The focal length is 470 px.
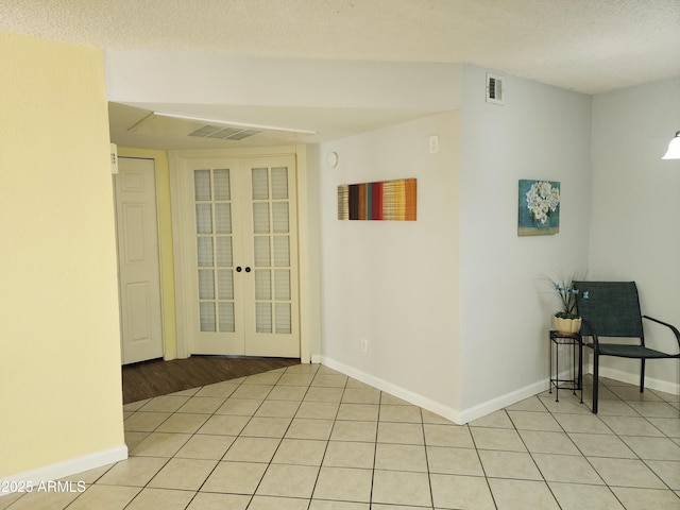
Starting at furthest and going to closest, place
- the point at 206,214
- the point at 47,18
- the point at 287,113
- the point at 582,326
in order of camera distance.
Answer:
the point at 206,214, the point at 582,326, the point at 287,113, the point at 47,18

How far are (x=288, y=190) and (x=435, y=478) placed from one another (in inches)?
112

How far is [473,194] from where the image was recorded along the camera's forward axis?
122 inches

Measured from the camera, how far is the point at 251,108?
114 inches

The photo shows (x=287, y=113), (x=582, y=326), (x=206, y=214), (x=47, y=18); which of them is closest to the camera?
(x=47, y=18)

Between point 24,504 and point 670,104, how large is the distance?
4.83 m

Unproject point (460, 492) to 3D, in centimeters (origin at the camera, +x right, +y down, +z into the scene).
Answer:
(62, 121, 240)

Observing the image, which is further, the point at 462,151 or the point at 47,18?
the point at 462,151

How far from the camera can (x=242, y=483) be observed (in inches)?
98.2

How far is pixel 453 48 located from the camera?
272cm

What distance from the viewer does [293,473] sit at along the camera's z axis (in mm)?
2588

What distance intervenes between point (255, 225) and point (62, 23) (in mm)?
2538

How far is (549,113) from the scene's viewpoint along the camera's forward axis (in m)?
3.59

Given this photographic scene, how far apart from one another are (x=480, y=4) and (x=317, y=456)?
2.54 metres

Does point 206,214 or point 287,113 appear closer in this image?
point 287,113

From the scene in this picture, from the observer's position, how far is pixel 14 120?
236 centimetres

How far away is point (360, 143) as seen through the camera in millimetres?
3828

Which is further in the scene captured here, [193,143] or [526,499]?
[193,143]

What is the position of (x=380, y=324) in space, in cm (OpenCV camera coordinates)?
(33, 56, 377)

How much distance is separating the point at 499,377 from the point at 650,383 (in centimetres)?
138

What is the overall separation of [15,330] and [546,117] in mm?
3729

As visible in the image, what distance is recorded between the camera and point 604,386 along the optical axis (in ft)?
12.6

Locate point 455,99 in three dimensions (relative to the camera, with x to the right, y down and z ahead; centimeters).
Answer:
(74, -99, 299)
